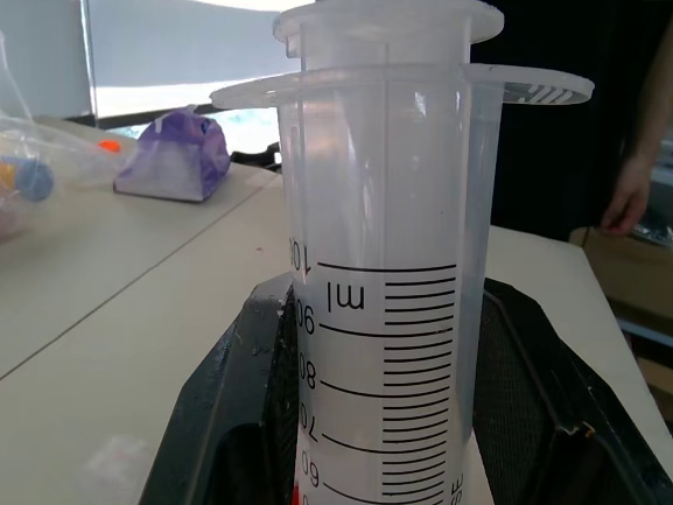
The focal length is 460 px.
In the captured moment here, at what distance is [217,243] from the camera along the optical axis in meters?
0.442

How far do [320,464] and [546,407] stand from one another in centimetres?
4.6

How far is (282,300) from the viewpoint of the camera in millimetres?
84

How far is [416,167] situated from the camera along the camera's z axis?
2.72 inches

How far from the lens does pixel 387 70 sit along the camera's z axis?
65mm

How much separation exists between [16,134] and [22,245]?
5.38 inches

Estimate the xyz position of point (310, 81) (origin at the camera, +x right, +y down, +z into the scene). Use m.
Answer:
(-0.004, -0.026, 0.070)

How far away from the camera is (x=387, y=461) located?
3.21 inches

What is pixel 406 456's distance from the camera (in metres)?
0.081

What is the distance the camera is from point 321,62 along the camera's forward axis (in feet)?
0.242

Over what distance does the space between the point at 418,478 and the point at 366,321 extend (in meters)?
0.033

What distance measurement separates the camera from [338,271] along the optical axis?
75 mm

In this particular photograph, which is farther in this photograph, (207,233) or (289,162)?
(207,233)

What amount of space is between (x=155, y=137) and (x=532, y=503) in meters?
0.515

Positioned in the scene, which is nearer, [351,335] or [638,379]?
[351,335]

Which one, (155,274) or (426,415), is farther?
(155,274)

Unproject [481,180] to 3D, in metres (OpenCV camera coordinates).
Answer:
(0.024, -0.012, 0.075)

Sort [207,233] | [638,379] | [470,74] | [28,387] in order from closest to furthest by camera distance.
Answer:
1. [470,74]
2. [28,387]
3. [638,379]
4. [207,233]

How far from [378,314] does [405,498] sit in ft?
0.122

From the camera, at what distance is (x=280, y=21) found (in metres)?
0.077

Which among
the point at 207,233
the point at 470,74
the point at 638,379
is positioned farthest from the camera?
the point at 207,233

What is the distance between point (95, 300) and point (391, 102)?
333mm

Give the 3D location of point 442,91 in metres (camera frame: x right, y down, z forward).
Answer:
(0.016, -0.024, 0.067)
